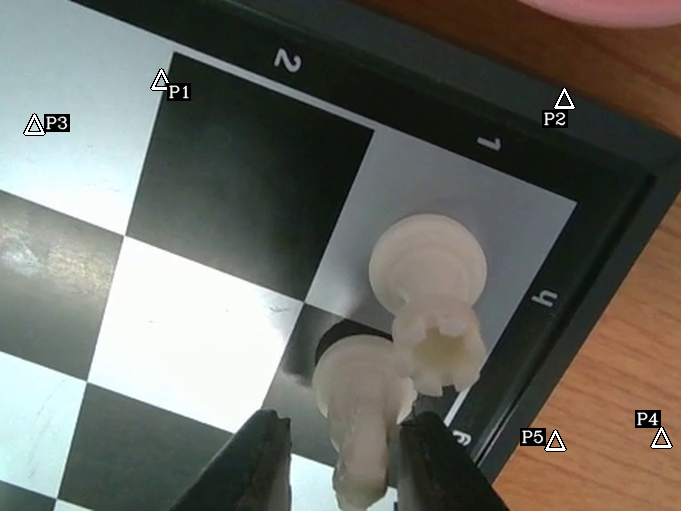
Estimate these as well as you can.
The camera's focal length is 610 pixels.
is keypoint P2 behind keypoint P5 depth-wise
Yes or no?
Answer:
no
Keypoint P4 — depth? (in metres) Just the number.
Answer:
0.130
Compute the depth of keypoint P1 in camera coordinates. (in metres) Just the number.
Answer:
0.089
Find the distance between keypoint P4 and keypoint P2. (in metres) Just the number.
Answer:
0.084
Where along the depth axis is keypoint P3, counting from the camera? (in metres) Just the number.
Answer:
0.093
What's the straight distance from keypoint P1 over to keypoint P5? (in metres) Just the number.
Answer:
0.108
